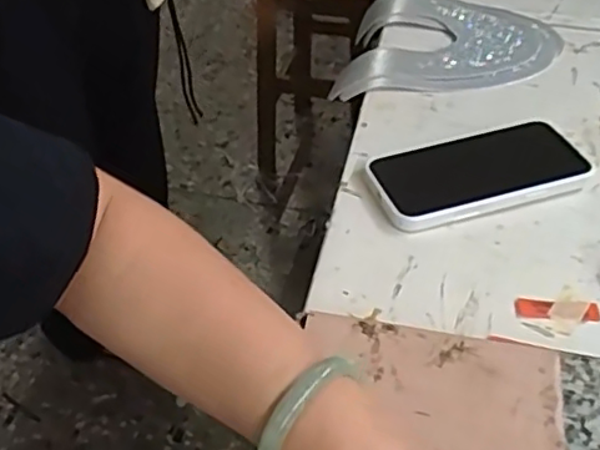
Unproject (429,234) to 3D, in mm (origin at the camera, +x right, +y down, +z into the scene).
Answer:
(95, 8, 531)

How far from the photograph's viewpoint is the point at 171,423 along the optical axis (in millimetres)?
1213

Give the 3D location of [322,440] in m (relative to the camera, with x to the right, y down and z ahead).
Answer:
(0.009, 0.092, 0.300)

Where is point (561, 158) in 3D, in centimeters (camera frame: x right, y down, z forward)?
(20.3, -5.1, 57.1)

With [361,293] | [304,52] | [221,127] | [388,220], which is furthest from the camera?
[221,127]

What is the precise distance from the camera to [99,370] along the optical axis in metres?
1.307

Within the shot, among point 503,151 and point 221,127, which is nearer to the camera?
point 503,151

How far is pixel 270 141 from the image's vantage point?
1.600 m

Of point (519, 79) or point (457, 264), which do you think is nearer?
point (457, 264)

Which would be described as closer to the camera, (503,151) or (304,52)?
(503,151)

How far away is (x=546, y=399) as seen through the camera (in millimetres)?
392

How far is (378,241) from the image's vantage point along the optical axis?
0.528 metres

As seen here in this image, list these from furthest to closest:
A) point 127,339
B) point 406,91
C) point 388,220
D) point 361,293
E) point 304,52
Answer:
1. point 304,52
2. point 406,91
3. point 388,220
4. point 361,293
5. point 127,339

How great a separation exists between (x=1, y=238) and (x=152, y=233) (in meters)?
0.086

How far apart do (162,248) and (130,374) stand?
39.02 inches

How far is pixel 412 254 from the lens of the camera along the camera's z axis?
0.517 meters

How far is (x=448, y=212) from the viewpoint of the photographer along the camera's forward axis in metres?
0.534

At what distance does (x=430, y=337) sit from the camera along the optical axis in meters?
0.426

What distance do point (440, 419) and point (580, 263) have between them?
0.626 ft

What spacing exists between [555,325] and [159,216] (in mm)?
266

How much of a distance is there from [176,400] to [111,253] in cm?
94.1

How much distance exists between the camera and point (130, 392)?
4.129 ft

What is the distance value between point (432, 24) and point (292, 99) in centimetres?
119.3
